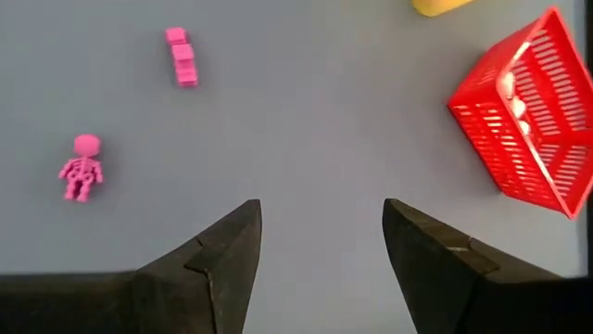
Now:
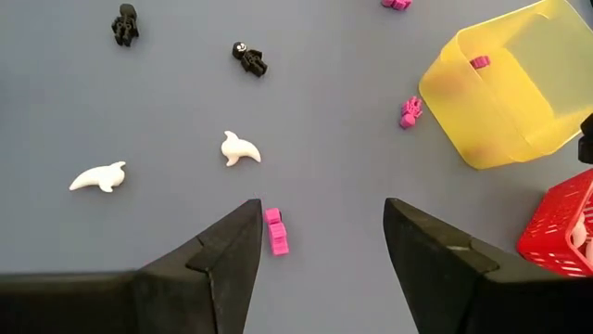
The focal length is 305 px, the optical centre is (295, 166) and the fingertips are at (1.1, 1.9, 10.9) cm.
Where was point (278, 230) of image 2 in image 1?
[182, 51]
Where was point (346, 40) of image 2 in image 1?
out of view
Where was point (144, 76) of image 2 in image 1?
out of view
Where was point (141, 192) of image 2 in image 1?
out of view
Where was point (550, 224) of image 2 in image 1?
[484, 76]
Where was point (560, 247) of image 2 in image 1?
[488, 95]
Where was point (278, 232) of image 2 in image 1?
[183, 54]
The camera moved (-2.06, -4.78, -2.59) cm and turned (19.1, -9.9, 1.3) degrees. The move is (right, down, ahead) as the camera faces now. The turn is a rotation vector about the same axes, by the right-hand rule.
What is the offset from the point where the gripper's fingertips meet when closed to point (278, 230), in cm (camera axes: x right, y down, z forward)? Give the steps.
Same point in image 1: (182, 51)
Lens distortion: small
With the camera's turn undone = (182, 51) rotated by (-19.1, 9.9, -1.3) degrees = (243, 162)
Parallax in y = 162 - 230 = -68 px
Pixels from centre = 162 - 166 = -4 px
Depth = (focal length * move down - pixels from centre * move ahead) / parallax = (305 * (-4.78) - (-4) * (-2.59)) / (-68) = (-1457.9 - 10.36) / (-68) = -1468.26 / (-68) = 21.6 cm
Right of the camera = (x - centre x) * depth / focal length = (278 - 295) * 21.6 / 305 = -1.2 cm
Down from the camera = (y - centre y) * depth / focal length = (230 - 166) * 21.6 / 305 = 4.5 cm
Offset = (right, down, depth) - fingertips = (-1.2, 4.5, 21.6) - (1.1, 1.9, 10.9) = (-2.3, 2.6, 10.7) cm
Between the fingers? no
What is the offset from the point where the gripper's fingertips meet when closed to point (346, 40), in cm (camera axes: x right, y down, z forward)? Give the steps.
Same point in image 1: out of view, so can't triangulate
Estimated depth: about 31.1 cm
Right of the camera: about 5.2 cm
Down from the camera: about -13.0 cm
Offset = (right, down, depth) - fingertips = (5.2, -13.0, 31.1) - (1.1, 1.9, 10.9) = (4.1, -14.9, 20.2) cm
Between the fingers? no
